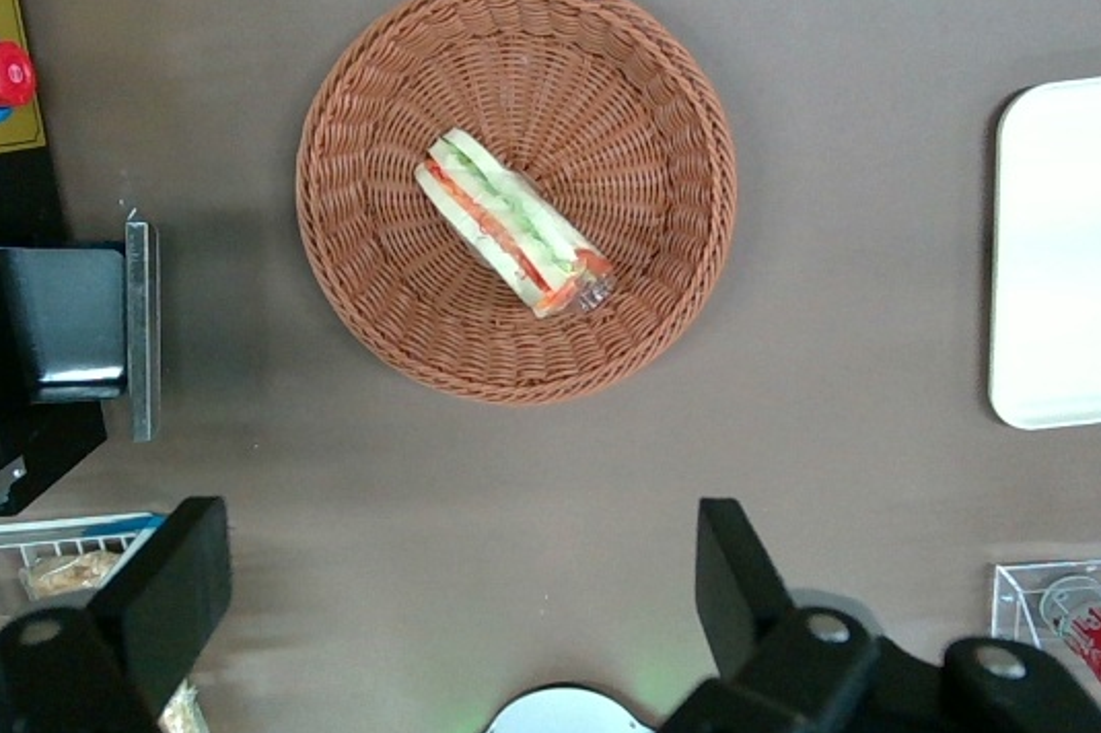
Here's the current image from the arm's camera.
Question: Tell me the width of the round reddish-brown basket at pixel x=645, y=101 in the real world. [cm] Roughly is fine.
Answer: 29 cm

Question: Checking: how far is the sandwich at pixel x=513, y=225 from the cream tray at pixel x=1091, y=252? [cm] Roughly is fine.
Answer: 43 cm

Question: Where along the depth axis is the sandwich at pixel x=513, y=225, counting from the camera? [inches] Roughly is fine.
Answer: 20 in

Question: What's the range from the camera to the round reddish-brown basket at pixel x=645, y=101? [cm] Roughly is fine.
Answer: 55 cm

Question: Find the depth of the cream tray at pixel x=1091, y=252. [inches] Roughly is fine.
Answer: 23 in

